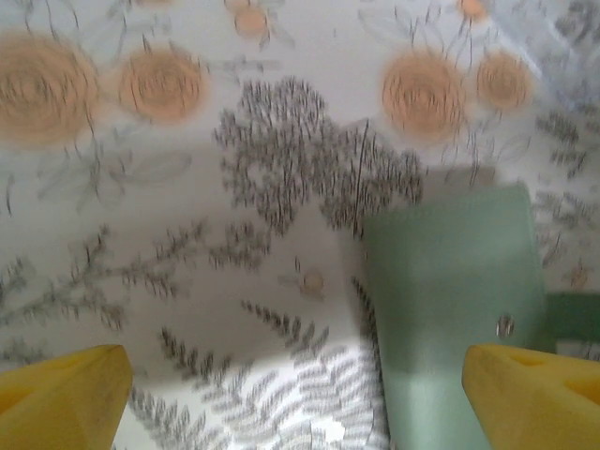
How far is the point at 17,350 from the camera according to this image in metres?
0.12

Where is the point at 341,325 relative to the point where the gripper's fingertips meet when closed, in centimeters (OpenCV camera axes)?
(1.3, 0.4, 4.7)

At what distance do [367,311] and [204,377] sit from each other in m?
0.07

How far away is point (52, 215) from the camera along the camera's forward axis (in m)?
0.12

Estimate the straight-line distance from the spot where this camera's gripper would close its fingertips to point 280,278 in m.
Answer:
0.05

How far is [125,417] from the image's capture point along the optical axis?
0.12 meters

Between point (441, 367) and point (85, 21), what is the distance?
17.5 centimetres

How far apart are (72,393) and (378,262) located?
3.89 inches

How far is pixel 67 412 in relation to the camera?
66 millimetres

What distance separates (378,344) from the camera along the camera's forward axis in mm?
144

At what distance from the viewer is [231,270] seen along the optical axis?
5.22 inches

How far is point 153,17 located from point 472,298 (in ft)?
0.51

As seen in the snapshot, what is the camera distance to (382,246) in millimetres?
133

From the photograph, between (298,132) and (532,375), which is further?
(298,132)

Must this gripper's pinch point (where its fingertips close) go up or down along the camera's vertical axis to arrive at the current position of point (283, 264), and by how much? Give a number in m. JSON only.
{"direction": "up", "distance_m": 0.020}

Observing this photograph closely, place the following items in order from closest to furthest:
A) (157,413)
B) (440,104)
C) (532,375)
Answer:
1. (532,375)
2. (157,413)
3. (440,104)

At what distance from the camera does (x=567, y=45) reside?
0.18 metres

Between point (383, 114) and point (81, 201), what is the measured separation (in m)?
0.12

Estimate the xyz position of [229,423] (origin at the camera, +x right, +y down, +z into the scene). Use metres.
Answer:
(-0.026, 0.070, 0.129)

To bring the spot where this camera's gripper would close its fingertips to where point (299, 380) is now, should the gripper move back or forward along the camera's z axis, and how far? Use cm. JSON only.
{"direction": "forward", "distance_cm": 4.2}

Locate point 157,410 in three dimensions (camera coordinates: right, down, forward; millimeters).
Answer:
(-50, 63, 124)

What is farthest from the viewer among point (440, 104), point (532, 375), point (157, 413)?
point (440, 104)

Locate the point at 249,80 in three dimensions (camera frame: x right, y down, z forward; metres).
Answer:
(-0.020, -0.055, 0.139)

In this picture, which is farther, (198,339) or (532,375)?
(198,339)

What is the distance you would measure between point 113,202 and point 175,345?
0.05 m

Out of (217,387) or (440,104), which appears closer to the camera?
(217,387)

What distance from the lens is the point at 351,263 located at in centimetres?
14.3
